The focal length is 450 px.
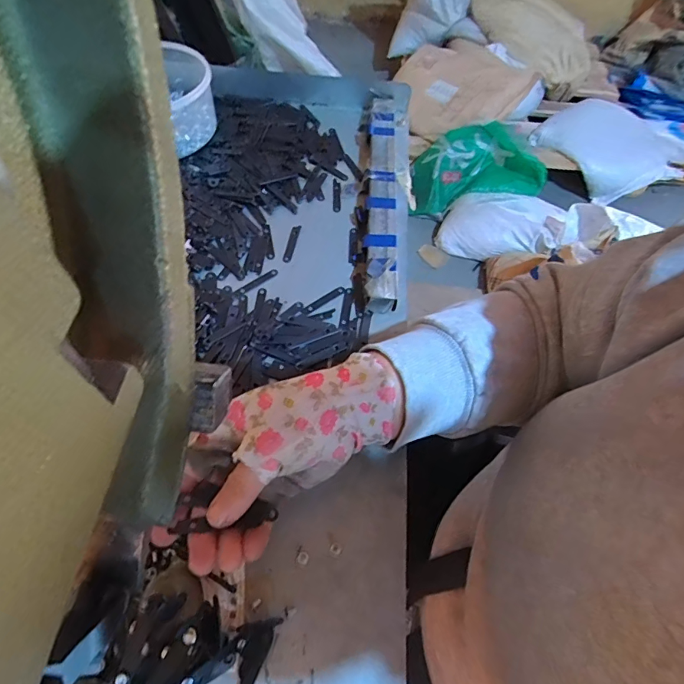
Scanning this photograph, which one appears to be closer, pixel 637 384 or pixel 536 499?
pixel 637 384

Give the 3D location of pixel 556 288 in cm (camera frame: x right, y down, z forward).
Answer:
(16.4, -4.1, 34.2)

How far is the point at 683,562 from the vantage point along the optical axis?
0.19m

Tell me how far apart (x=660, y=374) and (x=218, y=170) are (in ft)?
1.56

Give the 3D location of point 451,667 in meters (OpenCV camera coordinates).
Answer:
(0.092, 0.273, 0.375)

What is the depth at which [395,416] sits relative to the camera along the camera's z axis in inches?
11.52

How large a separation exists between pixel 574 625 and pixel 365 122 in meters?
0.57

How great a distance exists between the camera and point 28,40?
10.3cm

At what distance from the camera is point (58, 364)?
89 mm

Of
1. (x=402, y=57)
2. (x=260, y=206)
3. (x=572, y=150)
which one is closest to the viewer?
(x=260, y=206)

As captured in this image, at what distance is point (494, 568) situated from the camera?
311mm

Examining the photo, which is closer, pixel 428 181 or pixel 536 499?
pixel 536 499

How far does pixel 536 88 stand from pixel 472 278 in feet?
2.87

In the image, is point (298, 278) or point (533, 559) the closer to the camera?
point (533, 559)

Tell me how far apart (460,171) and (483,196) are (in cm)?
13.3

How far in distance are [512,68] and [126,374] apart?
2118mm

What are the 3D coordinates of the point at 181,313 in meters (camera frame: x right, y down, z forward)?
(-0.051, -0.009, 0.142)

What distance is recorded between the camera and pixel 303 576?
30.6 cm

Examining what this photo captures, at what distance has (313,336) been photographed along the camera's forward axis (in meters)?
0.40

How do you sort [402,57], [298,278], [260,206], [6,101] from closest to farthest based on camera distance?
[6,101], [298,278], [260,206], [402,57]

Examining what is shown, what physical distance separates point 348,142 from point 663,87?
240.7 cm

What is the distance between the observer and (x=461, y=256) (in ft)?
5.22

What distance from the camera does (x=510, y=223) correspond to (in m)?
1.57
